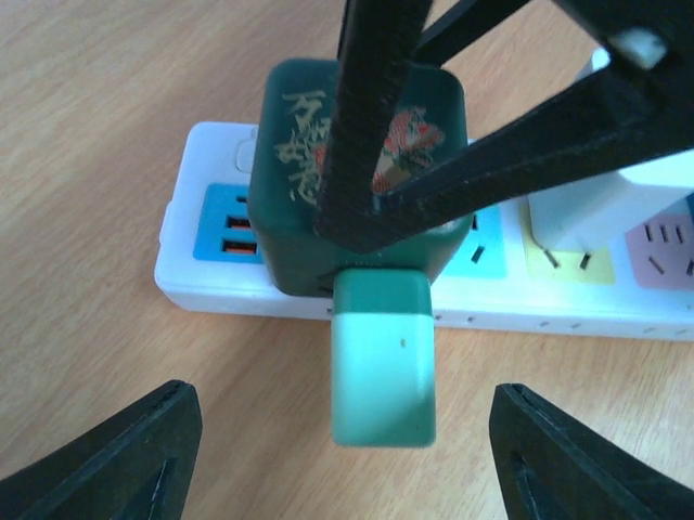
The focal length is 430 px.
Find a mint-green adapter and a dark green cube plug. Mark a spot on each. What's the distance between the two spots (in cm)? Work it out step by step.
Mint-green adapter: at (385, 369), depth ≈ 10.5 cm
Dark green cube plug: at (298, 163), depth ≈ 10.5 cm
Difference across the image ≈ 5.6 cm
Depth difference = 10.5 - 10.5 = 0.0 cm
Straight-line distance = √(difference across the image² + depth difference²) = √(5.6² + 0.0²) = 5.6 cm
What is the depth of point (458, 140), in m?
0.11
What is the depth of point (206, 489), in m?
0.15
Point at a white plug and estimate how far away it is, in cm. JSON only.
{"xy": [607, 207], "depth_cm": 13.0}
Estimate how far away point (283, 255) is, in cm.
11.2
